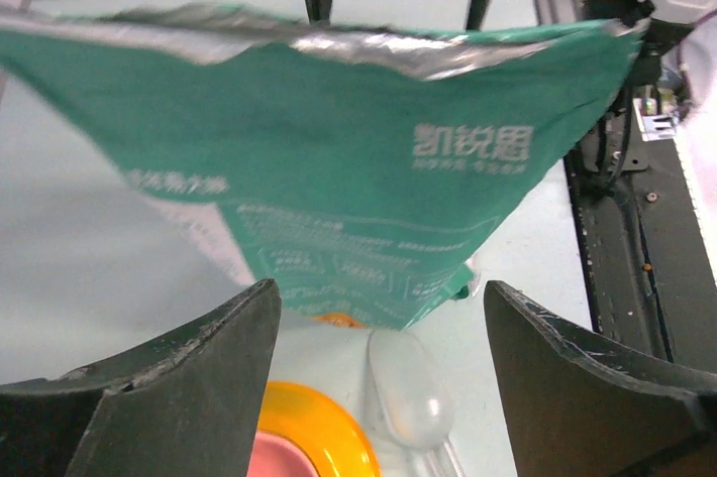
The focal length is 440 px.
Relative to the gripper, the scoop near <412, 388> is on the right.
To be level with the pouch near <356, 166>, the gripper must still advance 0.045 m.
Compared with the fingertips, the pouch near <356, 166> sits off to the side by 0.008 m left.
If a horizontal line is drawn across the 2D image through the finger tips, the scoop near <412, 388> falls below it.
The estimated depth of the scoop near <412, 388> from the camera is 0.411 m.
